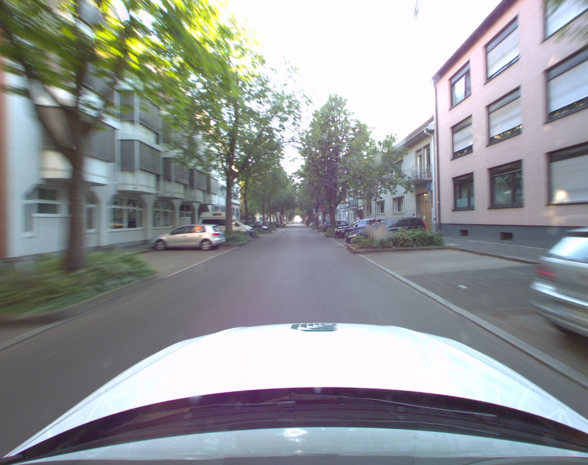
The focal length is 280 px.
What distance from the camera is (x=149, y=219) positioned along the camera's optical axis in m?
20.7

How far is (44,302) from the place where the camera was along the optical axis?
5.20 m

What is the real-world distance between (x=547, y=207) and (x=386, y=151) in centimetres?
636

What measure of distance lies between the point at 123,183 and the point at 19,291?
13079mm

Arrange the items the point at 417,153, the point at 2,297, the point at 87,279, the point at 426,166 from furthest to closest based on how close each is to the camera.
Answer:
1. the point at 417,153
2. the point at 426,166
3. the point at 87,279
4. the point at 2,297

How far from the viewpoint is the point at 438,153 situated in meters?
17.4

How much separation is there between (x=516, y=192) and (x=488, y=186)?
1.52 metres

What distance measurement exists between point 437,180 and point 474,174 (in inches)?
154

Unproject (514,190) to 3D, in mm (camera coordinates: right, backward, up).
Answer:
(9595, -11545, 1834)

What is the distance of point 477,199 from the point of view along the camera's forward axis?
13773 millimetres

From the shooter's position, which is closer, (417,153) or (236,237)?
(236,237)

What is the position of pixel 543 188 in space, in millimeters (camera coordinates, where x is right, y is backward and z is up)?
(9388, -9901, 1625)

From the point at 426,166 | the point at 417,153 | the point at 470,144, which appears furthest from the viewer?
the point at 417,153

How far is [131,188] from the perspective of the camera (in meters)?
16.9

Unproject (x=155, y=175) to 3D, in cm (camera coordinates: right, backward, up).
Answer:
(-937, -1956, 387)

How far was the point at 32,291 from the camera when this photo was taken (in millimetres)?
5262

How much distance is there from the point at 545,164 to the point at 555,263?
9.58 meters

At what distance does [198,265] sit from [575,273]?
35.4 feet

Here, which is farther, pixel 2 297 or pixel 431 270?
pixel 431 270

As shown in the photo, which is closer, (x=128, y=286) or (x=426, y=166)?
(x=128, y=286)

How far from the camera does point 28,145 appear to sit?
37.9 feet

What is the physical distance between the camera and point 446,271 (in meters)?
7.58

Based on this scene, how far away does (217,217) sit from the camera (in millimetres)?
24624
